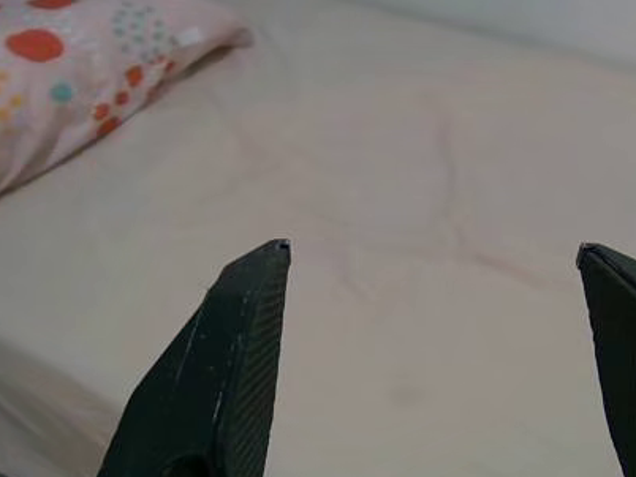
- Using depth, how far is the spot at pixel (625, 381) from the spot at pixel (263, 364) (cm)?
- Estimated: 5.2 cm.
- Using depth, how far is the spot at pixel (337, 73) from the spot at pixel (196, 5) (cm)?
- Estimated: 22.7 cm.
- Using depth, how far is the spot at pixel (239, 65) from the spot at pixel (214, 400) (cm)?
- Estimated: 94.4 cm.
